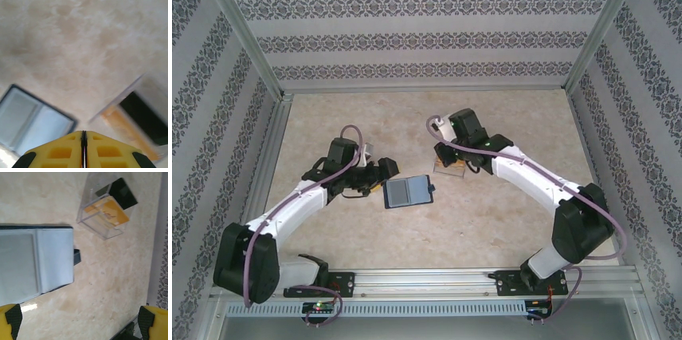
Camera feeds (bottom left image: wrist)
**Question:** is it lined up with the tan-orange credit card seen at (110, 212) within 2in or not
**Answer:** No.

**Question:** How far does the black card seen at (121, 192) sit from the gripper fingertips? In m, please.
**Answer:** 0.240m.

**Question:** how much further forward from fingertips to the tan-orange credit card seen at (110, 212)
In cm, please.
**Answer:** 21.9cm.

